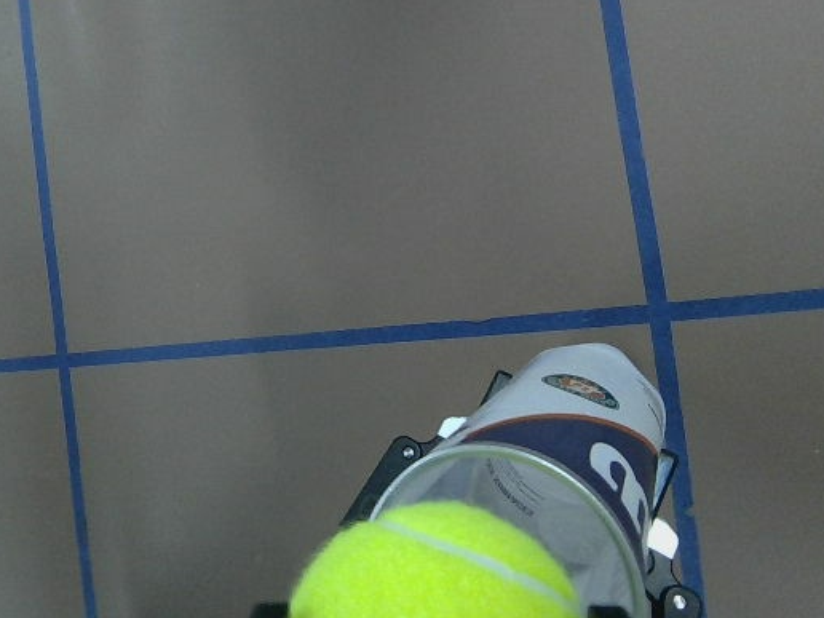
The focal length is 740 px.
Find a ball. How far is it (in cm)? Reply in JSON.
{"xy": [433, 561], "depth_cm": 14.0}
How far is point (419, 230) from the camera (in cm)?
43.1
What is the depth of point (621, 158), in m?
0.390
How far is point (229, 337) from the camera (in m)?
0.480
